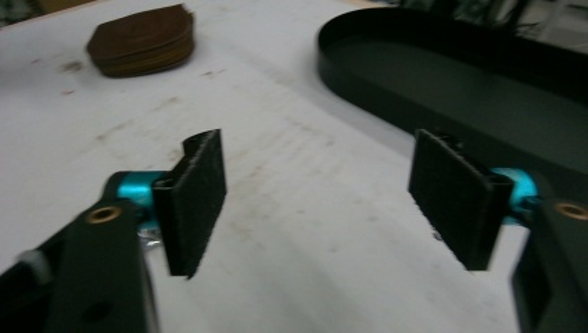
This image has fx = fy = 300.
**Question:** i need the depth for the surface at (382, 100)
[centimeters] Roughly is fine. Reply in plain English.
**Answer:** The depth is 24 cm.

**Question:** Measure the straight-line distance from the surface at (382, 100) to the surface at (300, 111). [centimeters] Roughly is fine. Reply in plain English.
**Answer:** Best guess: 7 cm.

**Question:** Given 20 cm, is the surface at (375, 101) nearer the camera than that? Return a boolean.
**Answer:** false

**Question:** Next: depth of the surface at (347, 56) minus depth of the surface at (248, 301). [centimeters] Roughly is fine. Reply in plain English.
**Answer:** By about 17 cm.

**Question:** Does the surface at (296, 39) appear closer to the camera than the surface at (36, 207) in this picture? Return a boolean.
**Answer:** false

